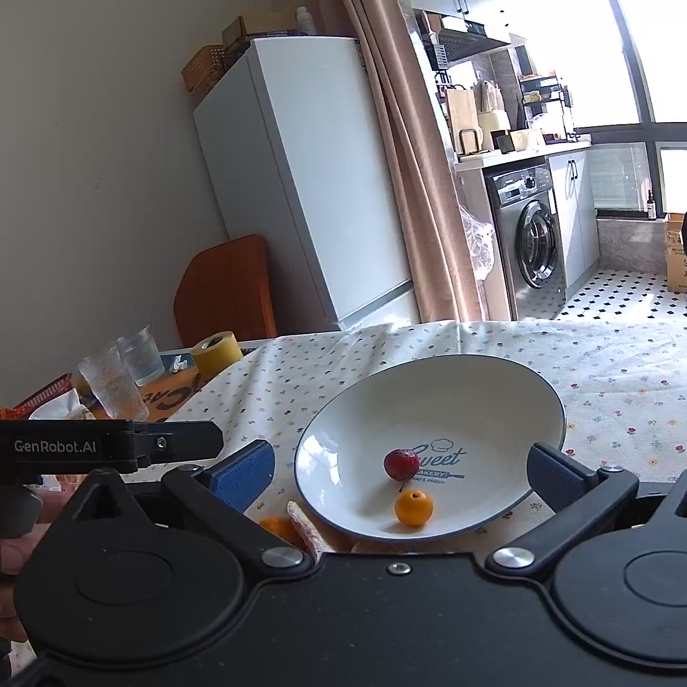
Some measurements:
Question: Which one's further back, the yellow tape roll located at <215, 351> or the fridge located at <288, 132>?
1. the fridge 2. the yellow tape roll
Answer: 1

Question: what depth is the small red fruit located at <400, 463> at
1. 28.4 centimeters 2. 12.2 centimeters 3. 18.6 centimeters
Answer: 1

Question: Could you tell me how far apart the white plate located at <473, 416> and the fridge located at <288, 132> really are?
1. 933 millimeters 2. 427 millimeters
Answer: 1

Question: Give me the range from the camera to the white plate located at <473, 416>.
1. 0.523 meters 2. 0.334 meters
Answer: 2

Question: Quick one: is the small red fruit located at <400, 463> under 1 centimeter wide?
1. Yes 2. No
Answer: 2

